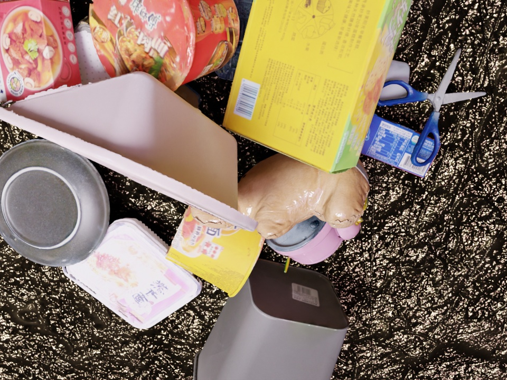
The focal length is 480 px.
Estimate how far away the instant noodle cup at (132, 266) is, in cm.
73.4
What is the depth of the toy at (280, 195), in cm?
62.6
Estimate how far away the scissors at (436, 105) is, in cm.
63.5
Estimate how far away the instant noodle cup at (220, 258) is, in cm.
68.4
